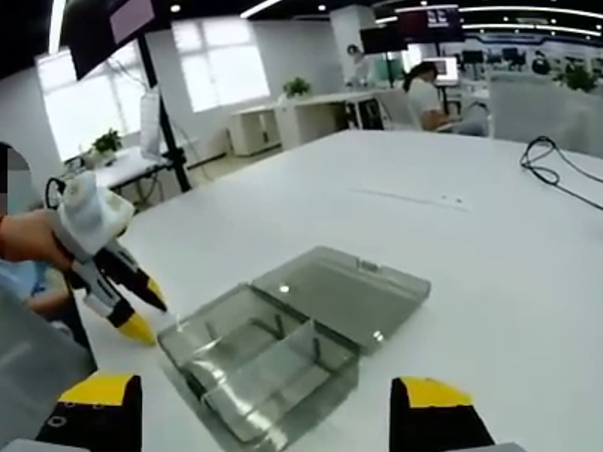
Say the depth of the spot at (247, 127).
4838mm.

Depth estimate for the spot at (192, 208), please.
758mm.

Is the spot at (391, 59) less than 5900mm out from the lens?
Yep.

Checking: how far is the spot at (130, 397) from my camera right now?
114mm.

